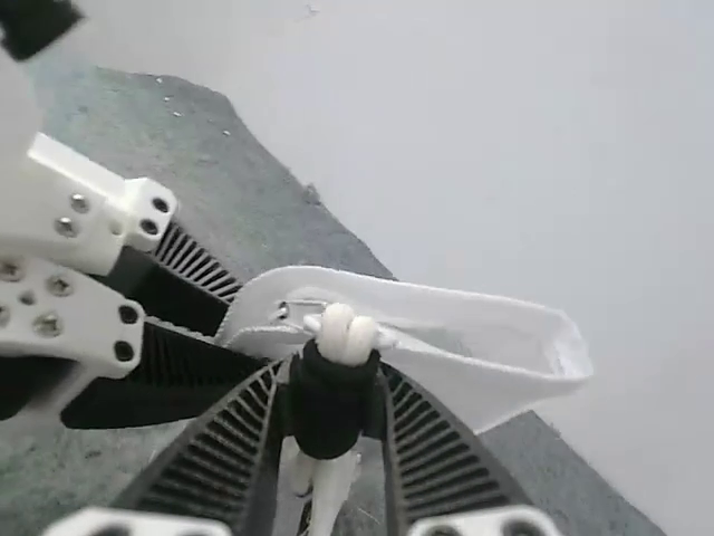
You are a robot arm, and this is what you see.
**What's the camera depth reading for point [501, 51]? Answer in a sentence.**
The z-distance from the camera to point [501, 51] is 51.5 centimetres.

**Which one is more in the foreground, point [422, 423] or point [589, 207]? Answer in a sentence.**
Point [422, 423] and point [589, 207] differ in depth, and the closer of them is point [422, 423].

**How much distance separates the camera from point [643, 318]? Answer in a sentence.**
Point [643, 318] appears at a camera distance of 45.1 centimetres.

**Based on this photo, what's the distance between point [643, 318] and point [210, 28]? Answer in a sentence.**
A straight line from point [643, 318] to point [210, 28] would be 67.3 centimetres long.

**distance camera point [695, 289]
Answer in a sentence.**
From where the picture was taken, point [695, 289] is about 43.7 centimetres away.

